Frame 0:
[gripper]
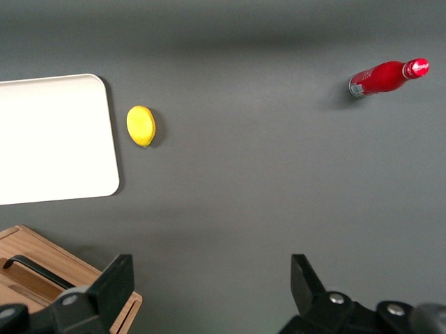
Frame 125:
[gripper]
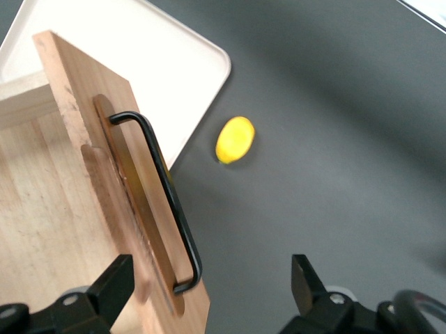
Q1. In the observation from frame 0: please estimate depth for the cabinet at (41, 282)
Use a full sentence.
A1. Looking through the camera, the cabinet at (41, 282) is about 524 mm away.

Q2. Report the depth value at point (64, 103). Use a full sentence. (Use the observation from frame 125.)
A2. Point (64, 103) has a depth from the camera of 158 mm.

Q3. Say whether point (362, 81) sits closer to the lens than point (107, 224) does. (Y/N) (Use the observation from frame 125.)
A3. N

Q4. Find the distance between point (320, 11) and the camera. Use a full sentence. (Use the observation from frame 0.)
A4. By my estimate, point (320, 11) is 554 mm from the camera.

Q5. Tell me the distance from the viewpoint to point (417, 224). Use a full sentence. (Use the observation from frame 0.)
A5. Point (417, 224) has a depth from the camera of 632 mm.

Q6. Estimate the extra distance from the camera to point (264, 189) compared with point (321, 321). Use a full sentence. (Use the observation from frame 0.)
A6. Subtracting the depth of point (321, 321) from that of point (264, 189) gives 536 mm.

